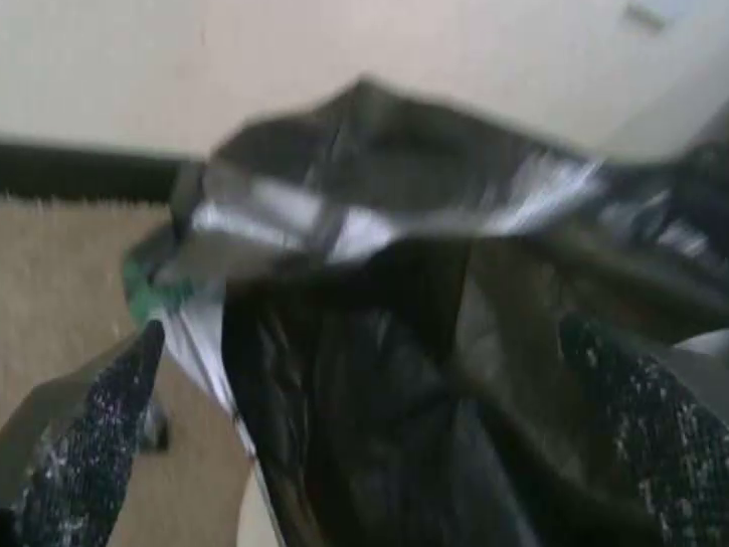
<question>Depth estimate for the surface at (164, 447), please. I need it in metres.</question>
<answer>about 0.425m</answer>
<question>What's the z-distance of the surface at (71, 208) from the camera? I need it in metres.</question>
<answer>about 0.479m</answer>
<question>what is distance of the surface at (196, 517) to the camera
I need it in metres.</question>
<answer>about 0.419m</answer>
<question>From where this photo was taken, how far away is the surface at (45, 157)? I need it in metres.</question>
<answer>about 0.449m</answer>
